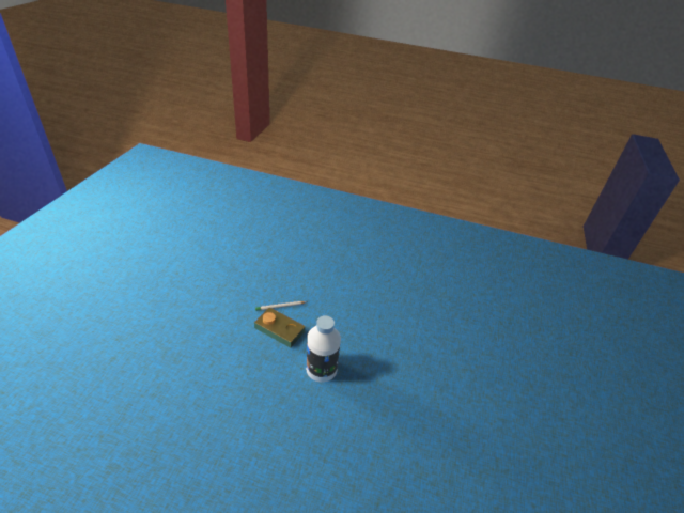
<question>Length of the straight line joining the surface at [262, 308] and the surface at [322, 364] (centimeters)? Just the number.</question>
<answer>21.9</answer>
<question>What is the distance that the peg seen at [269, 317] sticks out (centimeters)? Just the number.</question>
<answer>0.8</answer>
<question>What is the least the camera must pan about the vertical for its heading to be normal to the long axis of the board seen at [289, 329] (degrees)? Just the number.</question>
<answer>31</answer>
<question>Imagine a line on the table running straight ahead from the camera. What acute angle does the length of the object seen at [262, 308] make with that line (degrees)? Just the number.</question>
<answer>71</answer>
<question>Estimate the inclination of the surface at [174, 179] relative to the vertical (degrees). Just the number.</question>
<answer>90</answer>
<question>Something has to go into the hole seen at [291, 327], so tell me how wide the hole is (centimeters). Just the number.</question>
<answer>2.1</answer>
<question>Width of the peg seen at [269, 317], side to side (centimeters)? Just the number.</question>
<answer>2.5</answer>
